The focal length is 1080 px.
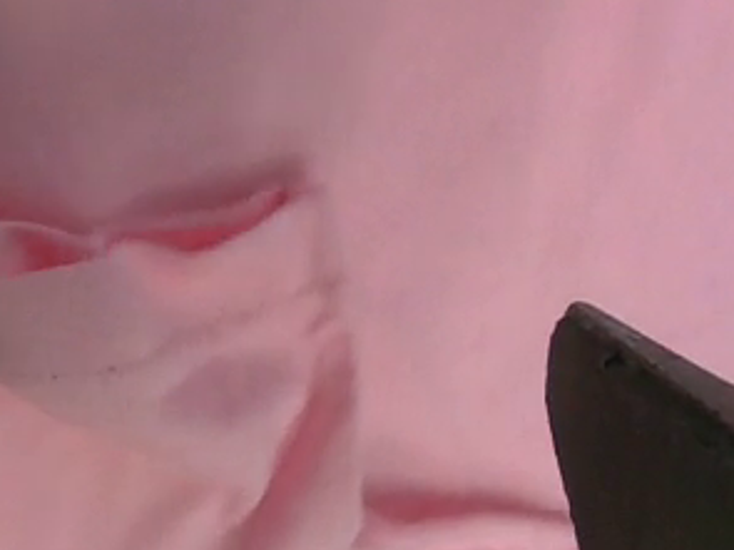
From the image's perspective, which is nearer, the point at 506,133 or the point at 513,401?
the point at 506,133

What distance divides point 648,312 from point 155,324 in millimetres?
145

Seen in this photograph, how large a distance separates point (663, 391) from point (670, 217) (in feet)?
0.512

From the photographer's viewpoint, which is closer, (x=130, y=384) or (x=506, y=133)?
(x=130, y=384)

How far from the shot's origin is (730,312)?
30.1cm

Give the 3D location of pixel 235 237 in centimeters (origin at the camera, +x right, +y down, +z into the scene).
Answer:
(-2.3, -0.6, 18.3)

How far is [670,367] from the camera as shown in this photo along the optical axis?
0.123 metres

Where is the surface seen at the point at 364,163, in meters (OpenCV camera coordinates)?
(-0.001, -0.020, 0.196)

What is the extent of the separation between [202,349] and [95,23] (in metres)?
0.060

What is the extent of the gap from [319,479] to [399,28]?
0.093 metres

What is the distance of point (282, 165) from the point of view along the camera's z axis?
18.4 centimetres

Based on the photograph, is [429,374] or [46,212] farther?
[429,374]

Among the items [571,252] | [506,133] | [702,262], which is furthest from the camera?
[702,262]

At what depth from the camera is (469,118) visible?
0.208 m

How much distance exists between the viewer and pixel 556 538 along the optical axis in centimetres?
29.3

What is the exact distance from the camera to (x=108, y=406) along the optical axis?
6.89 inches

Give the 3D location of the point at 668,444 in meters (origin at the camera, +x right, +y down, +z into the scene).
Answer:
(0.029, 0.017, 0.113)

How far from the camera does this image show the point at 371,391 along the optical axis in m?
0.224

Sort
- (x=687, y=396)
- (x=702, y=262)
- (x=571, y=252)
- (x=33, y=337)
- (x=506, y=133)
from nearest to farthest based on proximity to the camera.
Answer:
(x=687, y=396)
(x=33, y=337)
(x=506, y=133)
(x=571, y=252)
(x=702, y=262)

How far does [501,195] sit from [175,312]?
0.078 m

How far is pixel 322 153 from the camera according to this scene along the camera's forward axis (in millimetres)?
189

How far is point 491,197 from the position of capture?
221 mm

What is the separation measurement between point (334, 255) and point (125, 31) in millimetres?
64
